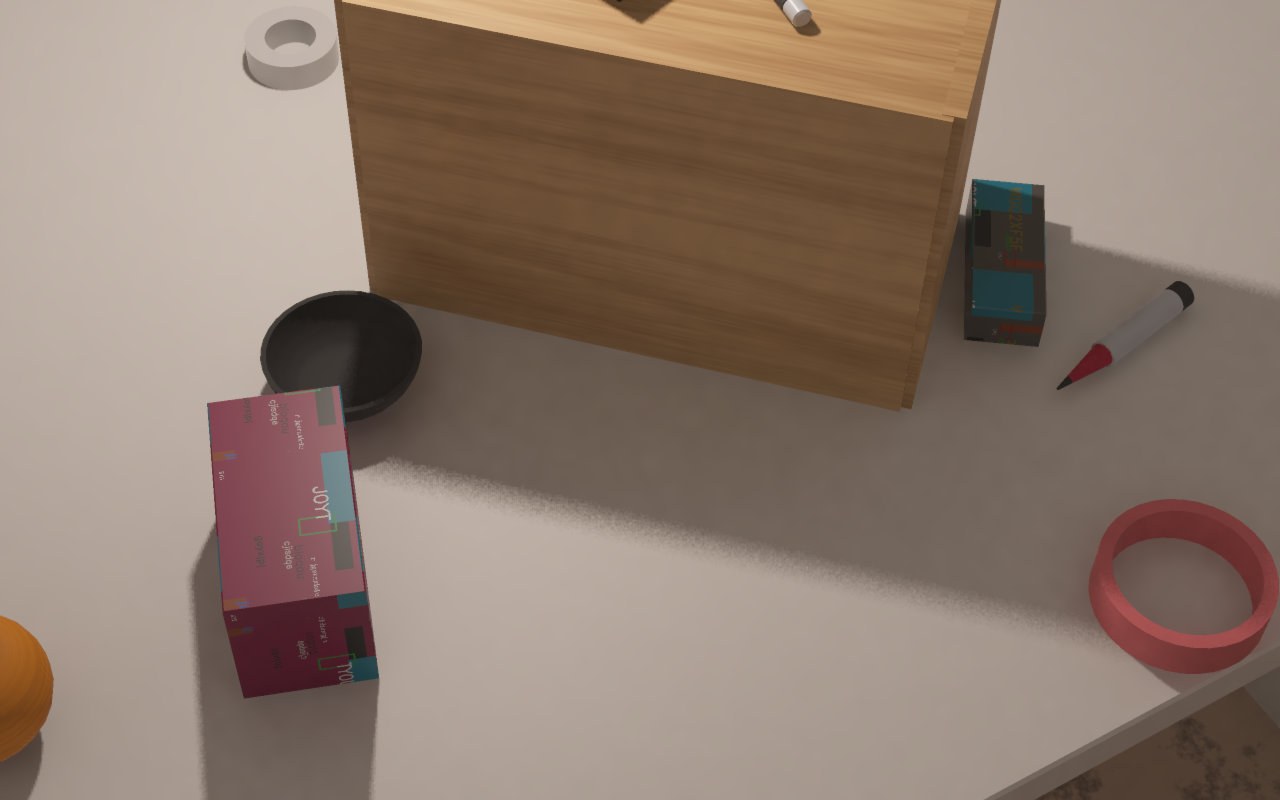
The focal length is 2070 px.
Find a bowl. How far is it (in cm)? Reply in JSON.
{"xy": [344, 350], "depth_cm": 115.5}
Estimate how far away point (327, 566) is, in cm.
97.5
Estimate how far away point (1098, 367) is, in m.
1.15
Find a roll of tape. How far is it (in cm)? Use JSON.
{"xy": [297, 64], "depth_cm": 128.0}
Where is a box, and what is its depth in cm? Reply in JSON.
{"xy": [290, 542], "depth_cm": 98.3}
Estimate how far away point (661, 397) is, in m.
1.14
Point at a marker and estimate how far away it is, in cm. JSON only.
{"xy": [1133, 331], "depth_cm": 115.9}
